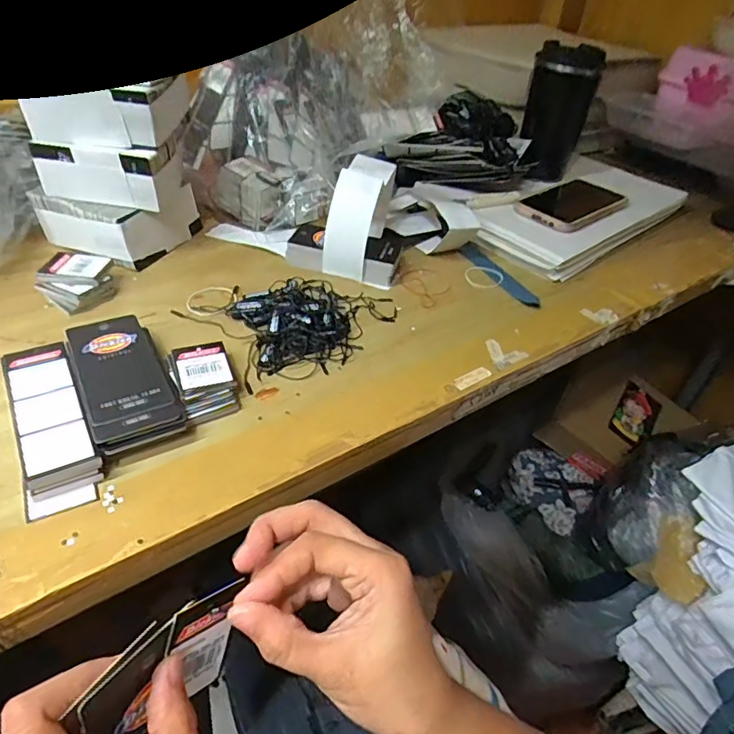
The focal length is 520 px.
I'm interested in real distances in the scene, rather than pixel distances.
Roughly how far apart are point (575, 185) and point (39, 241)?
0.636 m

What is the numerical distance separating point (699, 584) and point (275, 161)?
28.99 inches

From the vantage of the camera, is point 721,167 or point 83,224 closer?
point 83,224

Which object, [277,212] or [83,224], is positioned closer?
[83,224]

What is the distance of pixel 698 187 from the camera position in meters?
0.771

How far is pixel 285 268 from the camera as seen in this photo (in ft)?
1.696

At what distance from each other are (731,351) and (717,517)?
52.3cm

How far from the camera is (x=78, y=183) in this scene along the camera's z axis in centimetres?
47.3

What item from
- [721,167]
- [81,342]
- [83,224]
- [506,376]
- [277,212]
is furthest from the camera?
[721,167]

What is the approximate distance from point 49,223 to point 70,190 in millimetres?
50

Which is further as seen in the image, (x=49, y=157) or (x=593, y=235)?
(x=593, y=235)

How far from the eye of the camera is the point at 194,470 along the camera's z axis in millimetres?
326

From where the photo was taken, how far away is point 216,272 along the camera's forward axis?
504mm

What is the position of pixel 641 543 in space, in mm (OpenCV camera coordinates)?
(386, 248, 734)

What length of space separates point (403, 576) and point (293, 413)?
177 mm

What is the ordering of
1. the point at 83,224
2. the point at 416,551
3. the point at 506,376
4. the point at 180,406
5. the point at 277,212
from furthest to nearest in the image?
the point at 416,551, the point at 277,212, the point at 83,224, the point at 506,376, the point at 180,406

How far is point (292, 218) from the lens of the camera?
0.572 metres

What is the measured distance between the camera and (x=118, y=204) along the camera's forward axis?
0.478 metres

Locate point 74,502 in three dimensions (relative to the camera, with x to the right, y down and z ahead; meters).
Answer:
(-0.170, 0.078, 0.302)

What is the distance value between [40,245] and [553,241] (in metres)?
0.529

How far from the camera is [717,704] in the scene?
2.052 ft

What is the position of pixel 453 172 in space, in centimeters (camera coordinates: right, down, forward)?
(10.9, -24.3, 65.4)

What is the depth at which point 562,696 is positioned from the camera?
2.721 feet
